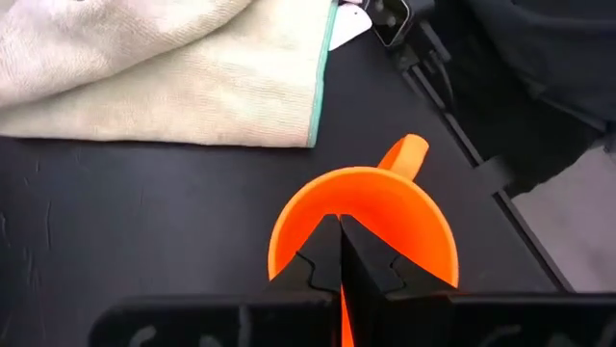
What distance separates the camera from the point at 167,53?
0.712ft

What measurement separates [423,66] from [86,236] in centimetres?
29.7

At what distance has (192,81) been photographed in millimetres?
223

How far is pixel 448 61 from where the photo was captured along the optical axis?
252 millimetres

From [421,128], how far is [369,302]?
22.9 centimetres

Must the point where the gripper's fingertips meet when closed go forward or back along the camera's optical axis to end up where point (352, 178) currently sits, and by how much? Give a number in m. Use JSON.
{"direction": "forward", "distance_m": 0.050}

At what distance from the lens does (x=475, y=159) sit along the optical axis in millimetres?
269

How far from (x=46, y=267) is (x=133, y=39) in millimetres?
164

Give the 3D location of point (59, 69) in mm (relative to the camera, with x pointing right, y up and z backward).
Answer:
(-159, 68, -195)

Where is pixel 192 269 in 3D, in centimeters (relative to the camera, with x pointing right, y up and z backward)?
(-8.3, -6.6, -22.0)

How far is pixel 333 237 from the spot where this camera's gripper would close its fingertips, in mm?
25

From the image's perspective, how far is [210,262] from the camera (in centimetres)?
22.3

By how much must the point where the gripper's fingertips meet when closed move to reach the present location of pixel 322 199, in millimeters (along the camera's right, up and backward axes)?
(-3, 7, -62)

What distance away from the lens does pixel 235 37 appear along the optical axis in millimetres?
246

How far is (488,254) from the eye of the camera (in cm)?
24.8

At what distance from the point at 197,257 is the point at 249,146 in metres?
0.09

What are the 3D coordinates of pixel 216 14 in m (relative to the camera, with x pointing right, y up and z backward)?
(-0.072, 0.123, -0.235)

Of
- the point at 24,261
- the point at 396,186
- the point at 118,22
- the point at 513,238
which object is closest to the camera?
the point at 396,186

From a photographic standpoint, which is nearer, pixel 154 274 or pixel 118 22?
pixel 118 22

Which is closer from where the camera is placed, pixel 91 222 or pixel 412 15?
pixel 91 222

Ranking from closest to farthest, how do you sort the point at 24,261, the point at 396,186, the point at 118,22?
the point at 396,186 < the point at 118,22 < the point at 24,261

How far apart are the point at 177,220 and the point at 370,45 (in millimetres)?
223

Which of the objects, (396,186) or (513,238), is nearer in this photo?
(396,186)

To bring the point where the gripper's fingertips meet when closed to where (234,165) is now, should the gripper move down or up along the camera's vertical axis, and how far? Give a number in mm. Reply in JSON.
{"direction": "up", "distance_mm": 28}

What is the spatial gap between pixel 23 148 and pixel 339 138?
23.8 centimetres

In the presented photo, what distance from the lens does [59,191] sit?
0.22 m

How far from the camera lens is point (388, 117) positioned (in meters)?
0.27
